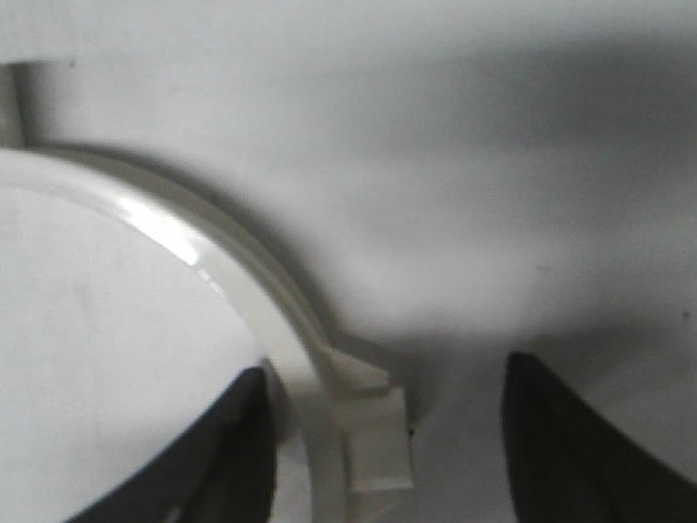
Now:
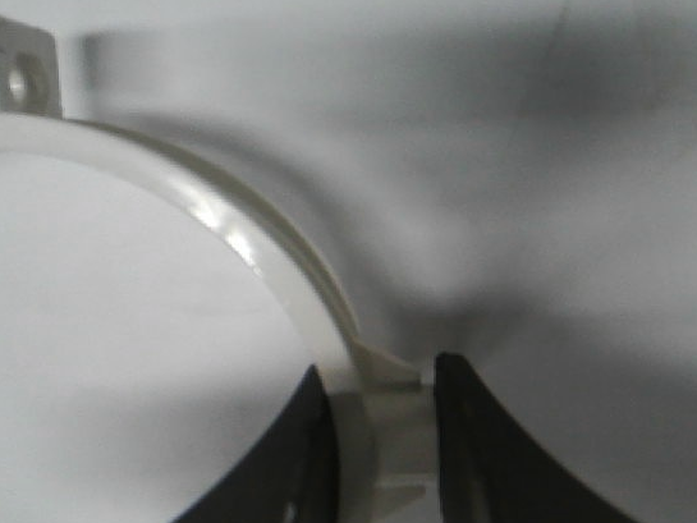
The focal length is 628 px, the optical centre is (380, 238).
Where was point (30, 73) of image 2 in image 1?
moved
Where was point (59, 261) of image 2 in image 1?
out of view
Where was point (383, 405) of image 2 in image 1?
on the gripper
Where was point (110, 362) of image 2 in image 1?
out of view
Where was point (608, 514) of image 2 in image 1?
on the gripper
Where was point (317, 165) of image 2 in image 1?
out of view
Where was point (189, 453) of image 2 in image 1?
out of view
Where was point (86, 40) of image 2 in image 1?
out of view
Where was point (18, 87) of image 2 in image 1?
moved
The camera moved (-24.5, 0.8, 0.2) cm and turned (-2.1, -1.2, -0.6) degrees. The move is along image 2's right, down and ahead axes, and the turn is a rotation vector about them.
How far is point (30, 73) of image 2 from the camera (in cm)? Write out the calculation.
Match in image 1: it moved, so can't triangulate
Depth ≈ 10.9 cm
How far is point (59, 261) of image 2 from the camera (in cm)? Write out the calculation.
Match in image 1: out of view, so can't triangulate
Depth ≈ 13.4 cm
